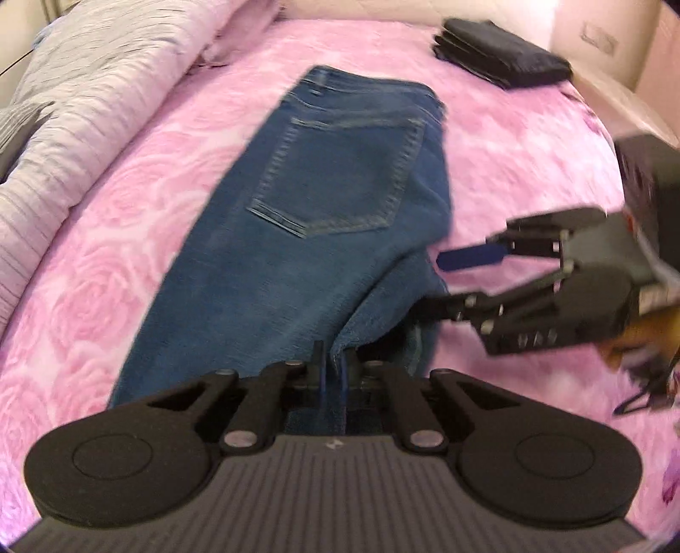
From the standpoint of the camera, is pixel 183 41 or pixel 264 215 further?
pixel 183 41

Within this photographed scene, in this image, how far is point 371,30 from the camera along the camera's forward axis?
64.4 cm

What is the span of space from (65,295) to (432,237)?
0.361 meters

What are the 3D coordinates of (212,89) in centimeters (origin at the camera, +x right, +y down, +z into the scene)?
(-21.5, -32.7, 45.5)

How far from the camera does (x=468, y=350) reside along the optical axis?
8.20 inches

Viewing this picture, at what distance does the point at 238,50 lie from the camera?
0.551 metres

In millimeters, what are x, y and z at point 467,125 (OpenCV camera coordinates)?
(184, -210, 377)

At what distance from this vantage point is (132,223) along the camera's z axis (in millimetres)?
287

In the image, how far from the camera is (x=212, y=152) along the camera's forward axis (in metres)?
0.346

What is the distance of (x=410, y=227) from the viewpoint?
23.9 centimetres

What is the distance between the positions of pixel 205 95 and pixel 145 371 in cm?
45.9

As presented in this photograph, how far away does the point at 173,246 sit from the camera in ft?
0.879

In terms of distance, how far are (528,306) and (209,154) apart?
0.364 metres

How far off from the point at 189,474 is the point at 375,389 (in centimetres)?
6.2

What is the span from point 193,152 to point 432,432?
399mm

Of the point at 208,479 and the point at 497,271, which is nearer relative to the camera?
the point at 208,479

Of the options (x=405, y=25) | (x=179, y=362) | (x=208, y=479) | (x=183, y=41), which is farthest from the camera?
(x=405, y=25)

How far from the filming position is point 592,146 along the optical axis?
0.375m

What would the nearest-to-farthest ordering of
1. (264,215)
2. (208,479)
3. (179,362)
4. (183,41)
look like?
(208,479) < (179,362) < (264,215) < (183,41)

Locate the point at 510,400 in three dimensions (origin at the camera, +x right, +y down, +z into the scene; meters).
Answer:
(0.046, 0.033, 0.071)

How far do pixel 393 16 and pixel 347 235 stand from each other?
2.881 ft

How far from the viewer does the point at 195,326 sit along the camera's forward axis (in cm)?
21.3

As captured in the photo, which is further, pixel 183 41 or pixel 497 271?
pixel 183 41
